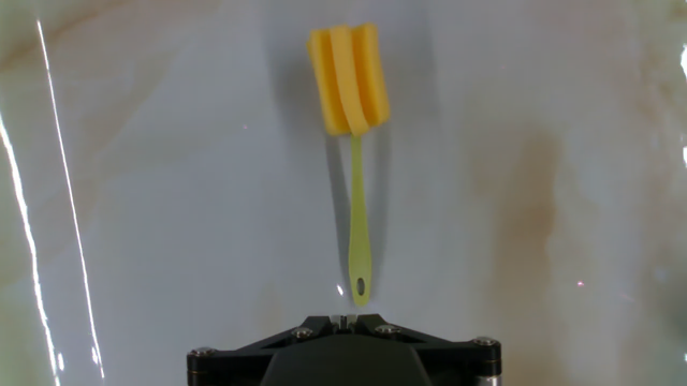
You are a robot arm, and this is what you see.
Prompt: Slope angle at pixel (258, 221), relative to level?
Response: ~0°.

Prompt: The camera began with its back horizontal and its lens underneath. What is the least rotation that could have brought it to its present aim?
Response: ~1°.

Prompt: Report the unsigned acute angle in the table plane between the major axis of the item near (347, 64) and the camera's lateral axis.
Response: ~80°.

